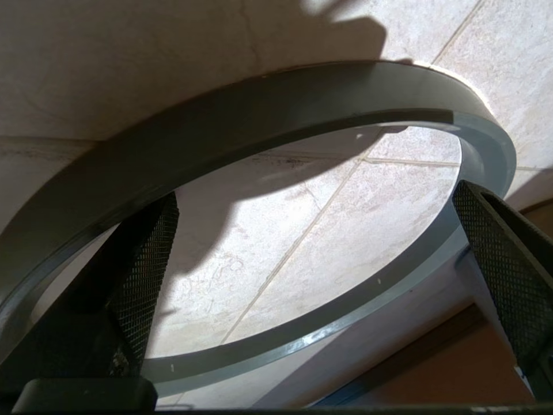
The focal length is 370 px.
From where the picture was taken, pixel (189, 368) is about twenty-four centimetres away.
In this photo, of pixel (27, 71) and pixel (272, 338), the one closer to the camera is pixel (27, 71).
Measured in 3D, the distance from pixel (61, 90) to pixel (192, 98) is three centimetres.
The 3D distance between pixel (189, 368) and pixel (40, 26) comes to twenty-two centimetres.
From the lens, pixel (179, 40) is about eight centimetres away.
Taking depth into account, pixel (179, 40) and pixel (27, 71) are three centimetres apart.
Pixel (40, 26) is at a depth of seven centimetres.
Pixel (61, 90) has a depth from the camera of eight centimetres.
